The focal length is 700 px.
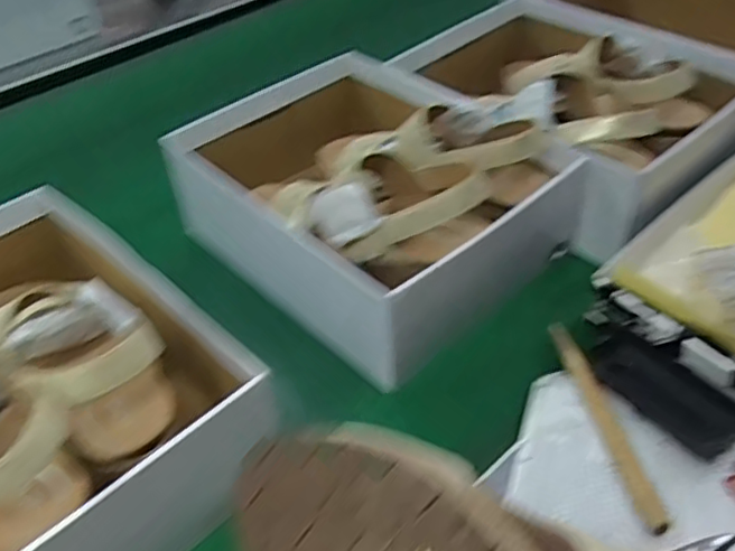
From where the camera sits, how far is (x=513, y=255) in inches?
24.96

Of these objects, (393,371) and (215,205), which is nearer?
(393,371)

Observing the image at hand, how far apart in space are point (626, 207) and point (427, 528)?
0.41 metres

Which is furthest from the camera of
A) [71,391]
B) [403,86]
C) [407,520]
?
[403,86]

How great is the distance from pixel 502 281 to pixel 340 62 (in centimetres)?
28.2

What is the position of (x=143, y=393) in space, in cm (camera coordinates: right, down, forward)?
(-14.6, 7.7, 45.8)

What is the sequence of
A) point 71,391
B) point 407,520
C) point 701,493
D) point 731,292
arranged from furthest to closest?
point 731,292
point 701,493
point 71,391
point 407,520

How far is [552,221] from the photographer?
61.9 centimetres

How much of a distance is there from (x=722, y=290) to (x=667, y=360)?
0.229 ft

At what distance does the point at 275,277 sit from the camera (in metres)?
0.59

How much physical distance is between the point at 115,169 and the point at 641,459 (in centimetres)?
62.5

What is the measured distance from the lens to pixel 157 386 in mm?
464

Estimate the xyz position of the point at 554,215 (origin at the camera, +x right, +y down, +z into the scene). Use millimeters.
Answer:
(163, -53, 615)

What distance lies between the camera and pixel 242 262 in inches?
25.18

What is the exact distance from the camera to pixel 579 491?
46.4 cm

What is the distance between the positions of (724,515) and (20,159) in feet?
2.44

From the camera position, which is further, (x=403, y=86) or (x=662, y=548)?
(x=403, y=86)

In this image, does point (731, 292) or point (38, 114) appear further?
point (38, 114)

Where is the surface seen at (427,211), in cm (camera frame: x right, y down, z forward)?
(4.6, -4.9, 53.9)

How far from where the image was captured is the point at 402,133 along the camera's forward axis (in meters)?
0.64

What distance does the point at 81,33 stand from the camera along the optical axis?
1057 mm

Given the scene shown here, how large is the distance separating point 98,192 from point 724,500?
2.217 feet

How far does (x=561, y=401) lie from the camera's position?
0.52 metres
